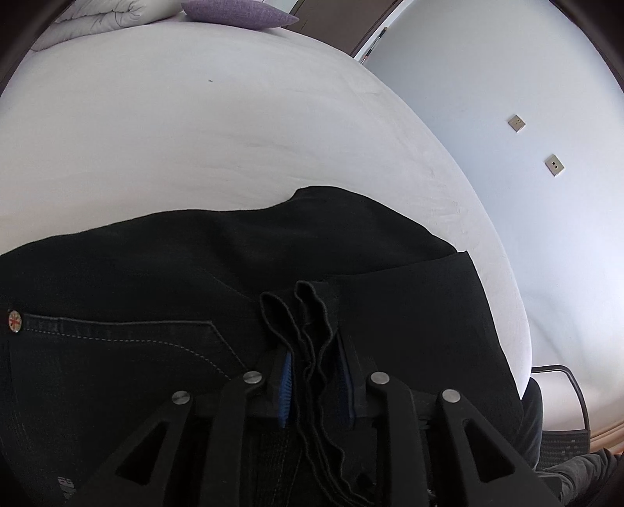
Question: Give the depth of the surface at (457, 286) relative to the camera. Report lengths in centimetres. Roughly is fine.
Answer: Around 23cm.

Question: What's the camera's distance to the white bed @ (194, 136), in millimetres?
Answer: Around 177mm.

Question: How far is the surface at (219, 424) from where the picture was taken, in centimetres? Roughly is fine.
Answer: Around 5cm.

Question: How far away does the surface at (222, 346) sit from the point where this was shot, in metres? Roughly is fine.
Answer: Around 0.11m.

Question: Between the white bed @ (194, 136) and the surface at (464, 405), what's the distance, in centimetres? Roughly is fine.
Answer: Around 26cm.

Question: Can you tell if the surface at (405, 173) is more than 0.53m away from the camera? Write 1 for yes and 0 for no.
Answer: 0

